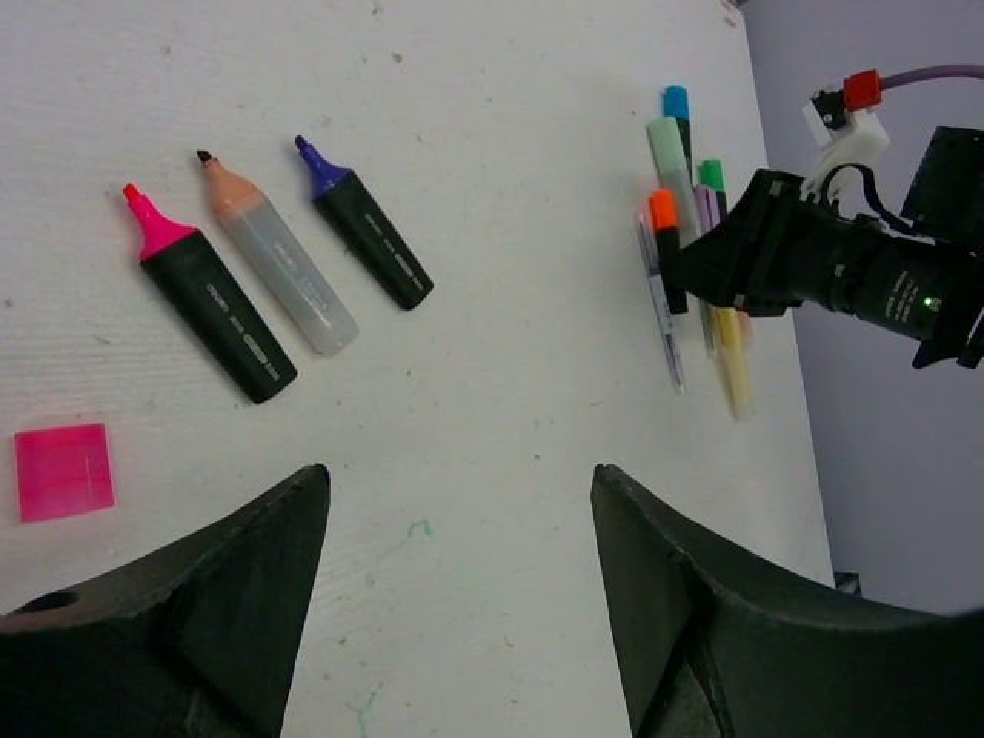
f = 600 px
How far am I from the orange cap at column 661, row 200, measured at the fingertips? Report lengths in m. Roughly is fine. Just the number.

0.41

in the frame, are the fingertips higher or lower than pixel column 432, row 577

higher

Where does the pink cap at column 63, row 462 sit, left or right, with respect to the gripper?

left

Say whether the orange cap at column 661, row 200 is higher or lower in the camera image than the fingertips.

higher

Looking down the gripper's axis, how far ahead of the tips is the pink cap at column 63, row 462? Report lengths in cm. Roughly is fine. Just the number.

3

